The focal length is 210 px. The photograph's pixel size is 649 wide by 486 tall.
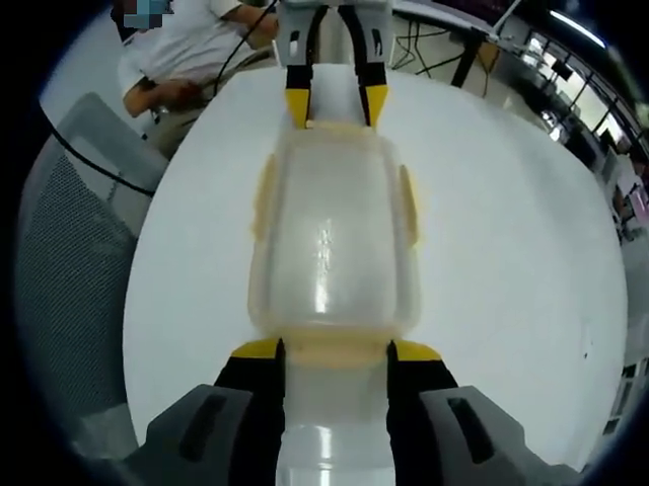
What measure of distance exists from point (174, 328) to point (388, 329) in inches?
6.45

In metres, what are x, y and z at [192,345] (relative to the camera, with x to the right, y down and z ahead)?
(-0.108, 0.077, 0.125)

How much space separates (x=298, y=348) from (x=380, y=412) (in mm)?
76

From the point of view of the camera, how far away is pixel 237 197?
0.171 meters

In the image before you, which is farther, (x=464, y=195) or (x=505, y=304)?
(x=464, y=195)

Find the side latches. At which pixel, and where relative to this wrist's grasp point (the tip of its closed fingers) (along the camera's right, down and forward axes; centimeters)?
(409, 205), offset (4.6, -8.6, 2.5)

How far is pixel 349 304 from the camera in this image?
0.130 meters

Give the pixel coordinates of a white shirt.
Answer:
[189,61]

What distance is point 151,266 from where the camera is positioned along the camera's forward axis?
0.146 meters

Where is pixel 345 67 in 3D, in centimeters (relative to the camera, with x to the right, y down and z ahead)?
(2.1, -31.1, 27.7)

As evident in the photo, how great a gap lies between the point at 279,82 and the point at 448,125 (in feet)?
0.834

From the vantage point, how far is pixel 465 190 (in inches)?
7.11

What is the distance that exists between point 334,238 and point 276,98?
0.740 feet

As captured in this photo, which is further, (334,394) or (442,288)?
(442,288)

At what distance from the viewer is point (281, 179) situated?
17.6 cm

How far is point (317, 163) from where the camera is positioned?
0.594 ft

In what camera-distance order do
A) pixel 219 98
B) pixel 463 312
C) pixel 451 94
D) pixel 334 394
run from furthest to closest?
pixel 451 94, pixel 219 98, pixel 463 312, pixel 334 394

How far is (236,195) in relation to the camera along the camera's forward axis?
0.172 metres

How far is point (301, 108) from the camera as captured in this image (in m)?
0.161
